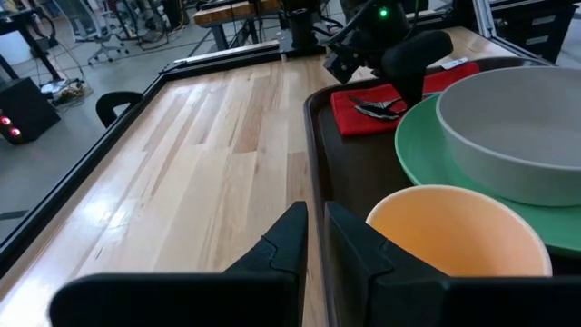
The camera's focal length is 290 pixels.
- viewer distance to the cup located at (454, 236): 18.9 centimeters.
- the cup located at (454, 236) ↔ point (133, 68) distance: 446.3 centimeters.
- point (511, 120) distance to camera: 32.3 centimeters.
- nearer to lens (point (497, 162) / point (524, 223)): Point (524, 223).
